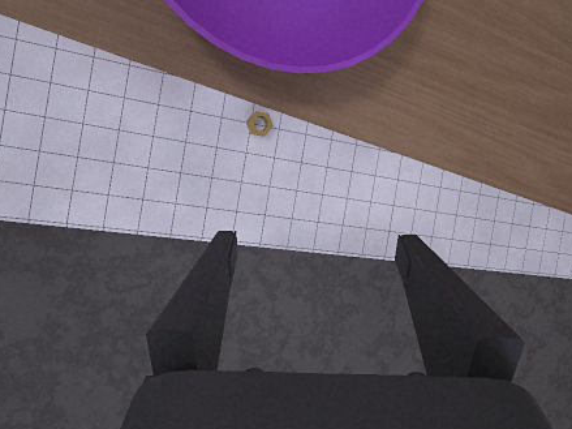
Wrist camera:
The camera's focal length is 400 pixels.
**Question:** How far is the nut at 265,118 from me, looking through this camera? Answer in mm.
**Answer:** The camera is 221 mm from the nut at 265,118.

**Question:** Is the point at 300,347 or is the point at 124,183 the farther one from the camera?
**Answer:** I'd go with the point at 300,347.

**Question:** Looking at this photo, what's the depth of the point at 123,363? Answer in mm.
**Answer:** Around 981 mm.

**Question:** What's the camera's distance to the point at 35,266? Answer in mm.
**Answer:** 891 mm from the camera.

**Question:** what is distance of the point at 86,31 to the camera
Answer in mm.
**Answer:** Maybe 191 mm.

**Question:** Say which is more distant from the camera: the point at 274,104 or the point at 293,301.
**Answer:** Looks like the point at 293,301.

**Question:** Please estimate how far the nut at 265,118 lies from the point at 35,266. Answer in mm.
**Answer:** Somewhere around 874 mm.

